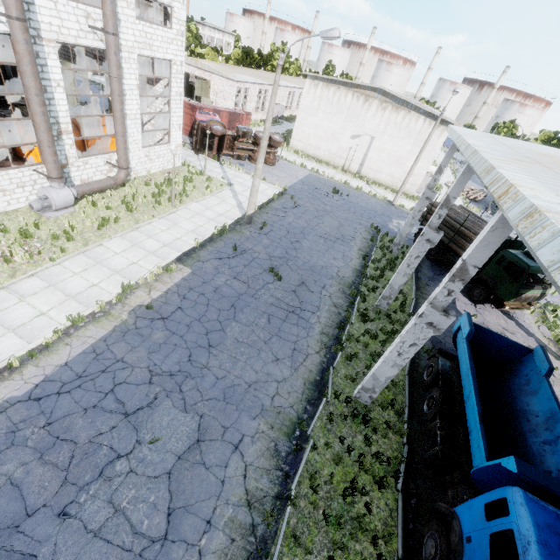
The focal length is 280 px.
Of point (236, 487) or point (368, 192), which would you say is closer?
point (236, 487)

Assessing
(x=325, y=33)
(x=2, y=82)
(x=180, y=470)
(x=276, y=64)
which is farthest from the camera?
(x=276, y=64)

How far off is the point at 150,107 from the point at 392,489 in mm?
26628

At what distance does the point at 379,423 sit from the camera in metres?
9.86

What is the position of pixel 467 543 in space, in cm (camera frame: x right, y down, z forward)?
(395, 556, 590)

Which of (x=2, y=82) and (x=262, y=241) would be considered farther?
(x=2, y=82)

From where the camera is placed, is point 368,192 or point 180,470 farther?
point 368,192

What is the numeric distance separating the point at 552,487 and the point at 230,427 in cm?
754

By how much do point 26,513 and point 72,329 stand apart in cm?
516

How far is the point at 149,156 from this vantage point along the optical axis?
1966cm

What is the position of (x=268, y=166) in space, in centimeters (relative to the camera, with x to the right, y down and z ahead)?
(-120, -1151, 2844)

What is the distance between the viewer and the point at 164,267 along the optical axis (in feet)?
42.0

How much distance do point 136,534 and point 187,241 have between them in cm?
1203

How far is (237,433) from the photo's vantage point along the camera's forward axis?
8.43 meters

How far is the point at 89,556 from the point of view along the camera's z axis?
5852 mm

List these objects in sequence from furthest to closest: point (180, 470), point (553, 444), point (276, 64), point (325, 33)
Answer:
1. point (276, 64)
2. point (325, 33)
3. point (553, 444)
4. point (180, 470)

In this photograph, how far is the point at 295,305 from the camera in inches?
522

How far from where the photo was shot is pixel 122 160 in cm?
1655

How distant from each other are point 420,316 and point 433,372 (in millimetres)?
4842

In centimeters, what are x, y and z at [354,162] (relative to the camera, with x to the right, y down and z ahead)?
(898, -1412, 3359)

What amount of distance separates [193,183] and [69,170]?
25.4 ft

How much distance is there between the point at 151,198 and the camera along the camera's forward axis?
58.4ft

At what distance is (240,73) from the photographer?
4062cm
